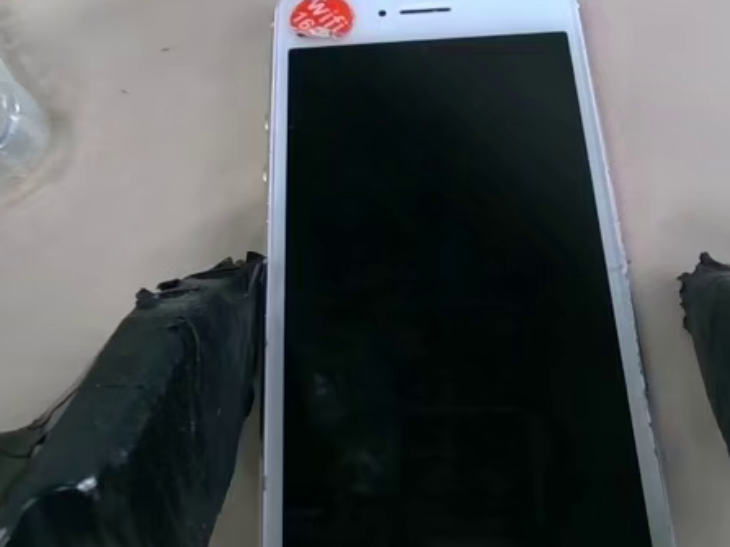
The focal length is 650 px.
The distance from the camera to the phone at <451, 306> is 0.096 m.
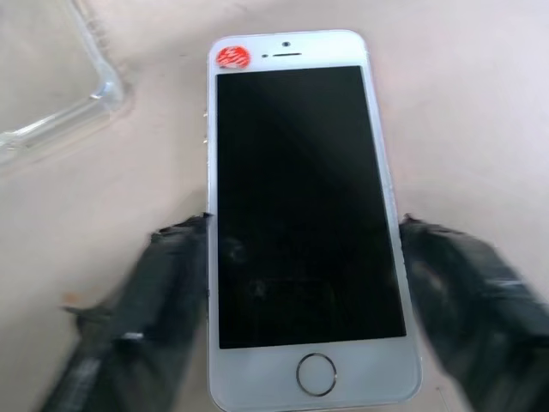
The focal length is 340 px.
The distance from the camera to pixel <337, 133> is 0.111 m.
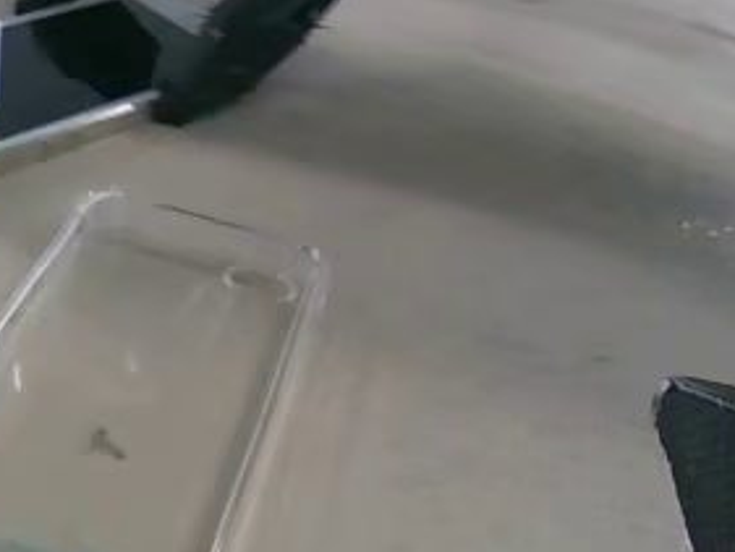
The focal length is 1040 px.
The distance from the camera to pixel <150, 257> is 0.226 m.
